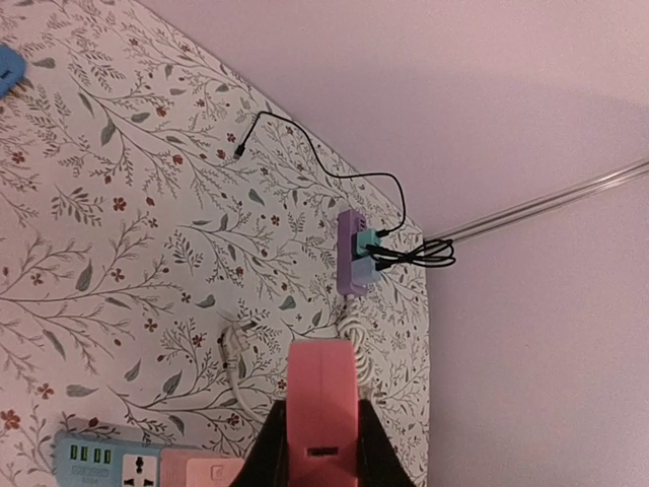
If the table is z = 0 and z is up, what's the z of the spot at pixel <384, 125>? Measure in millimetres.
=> 122
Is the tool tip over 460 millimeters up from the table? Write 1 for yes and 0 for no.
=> 0.
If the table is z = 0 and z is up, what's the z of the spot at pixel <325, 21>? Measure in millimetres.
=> 180
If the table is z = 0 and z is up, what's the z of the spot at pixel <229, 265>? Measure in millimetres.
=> 0
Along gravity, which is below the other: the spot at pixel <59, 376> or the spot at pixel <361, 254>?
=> spot at pixel <59, 376>
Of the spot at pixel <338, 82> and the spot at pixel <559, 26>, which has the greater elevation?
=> spot at pixel <559, 26>
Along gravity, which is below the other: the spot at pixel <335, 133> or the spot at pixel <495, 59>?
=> spot at pixel <335, 133>
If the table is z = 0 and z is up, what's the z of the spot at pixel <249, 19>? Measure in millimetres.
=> 97
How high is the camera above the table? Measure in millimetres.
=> 357
